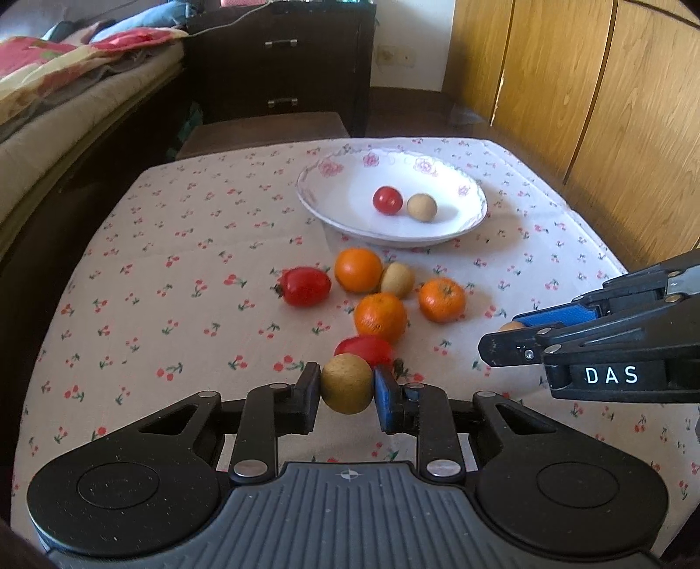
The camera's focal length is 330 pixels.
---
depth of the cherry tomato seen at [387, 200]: 29.1 centimetres
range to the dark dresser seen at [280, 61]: 75.9 centimetres
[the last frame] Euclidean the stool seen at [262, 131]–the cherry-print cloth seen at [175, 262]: 32.7 centimetres
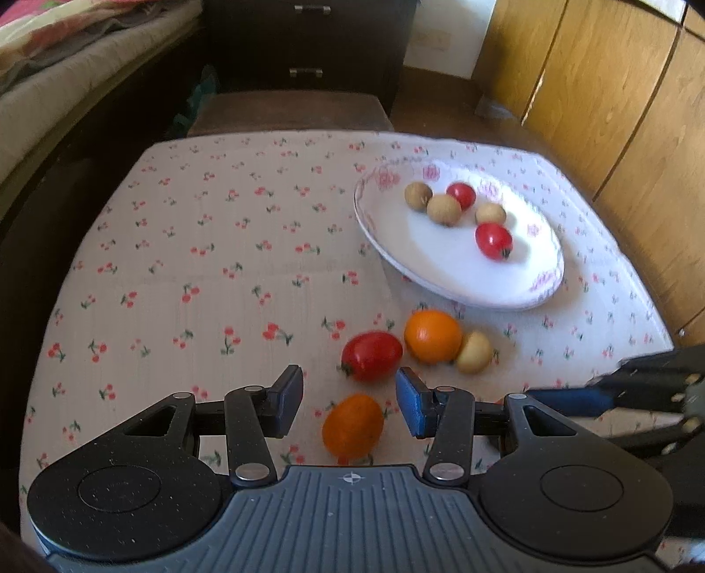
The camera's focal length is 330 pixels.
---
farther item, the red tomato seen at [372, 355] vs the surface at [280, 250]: The surface at [280, 250]
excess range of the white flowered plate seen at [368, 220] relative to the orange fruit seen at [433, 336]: 5.1 centimetres
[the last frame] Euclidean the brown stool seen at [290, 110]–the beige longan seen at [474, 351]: 39.5 centimetres
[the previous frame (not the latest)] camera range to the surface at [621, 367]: 7.1 centimetres
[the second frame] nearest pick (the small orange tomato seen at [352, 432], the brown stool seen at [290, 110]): The small orange tomato
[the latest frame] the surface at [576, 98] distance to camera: 64.0 centimetres
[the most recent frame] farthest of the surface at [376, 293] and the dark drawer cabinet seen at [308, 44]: The dark drawer cabinet seen at [308, 44]
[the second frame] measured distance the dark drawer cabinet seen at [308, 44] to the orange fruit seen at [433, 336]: 87.2 centimetres
